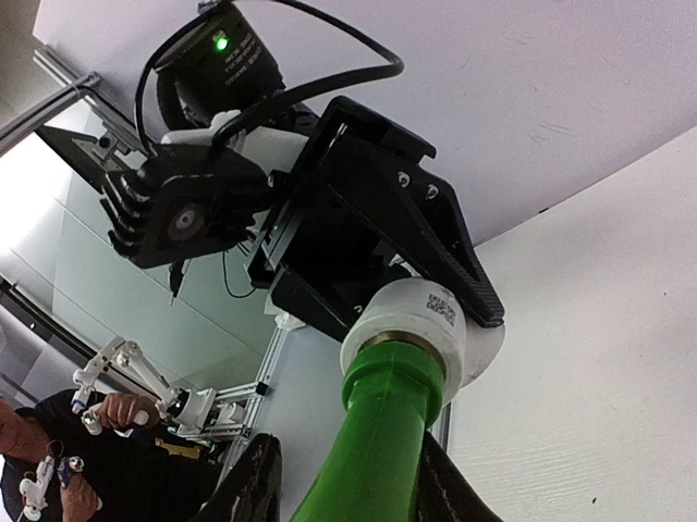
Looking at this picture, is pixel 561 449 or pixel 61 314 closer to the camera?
pixel 561 449

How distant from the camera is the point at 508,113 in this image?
483 mm

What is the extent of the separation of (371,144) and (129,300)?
7.283 feet

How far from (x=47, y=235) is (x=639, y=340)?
253.9 centimetres

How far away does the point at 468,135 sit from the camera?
52.7 cm

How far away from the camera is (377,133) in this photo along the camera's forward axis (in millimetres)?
155

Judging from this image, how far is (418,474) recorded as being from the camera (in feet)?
0.234

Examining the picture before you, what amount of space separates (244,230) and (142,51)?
2.017ft

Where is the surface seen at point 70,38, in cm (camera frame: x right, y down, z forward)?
(-53.6, -44.4, 51.8)

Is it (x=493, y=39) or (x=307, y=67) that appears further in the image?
(x=307, y=67)

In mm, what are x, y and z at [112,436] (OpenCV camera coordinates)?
(-583, 448, 768)

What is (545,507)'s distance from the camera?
27.9 cm

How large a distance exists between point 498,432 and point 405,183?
36.6 centimetres

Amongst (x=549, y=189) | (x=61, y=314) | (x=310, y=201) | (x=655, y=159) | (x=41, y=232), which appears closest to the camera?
(x=310, y=201)

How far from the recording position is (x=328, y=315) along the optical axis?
5.97 inches

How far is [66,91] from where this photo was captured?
0.521 m

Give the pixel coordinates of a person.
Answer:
(78, 496)

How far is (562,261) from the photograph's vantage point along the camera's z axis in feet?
1.528
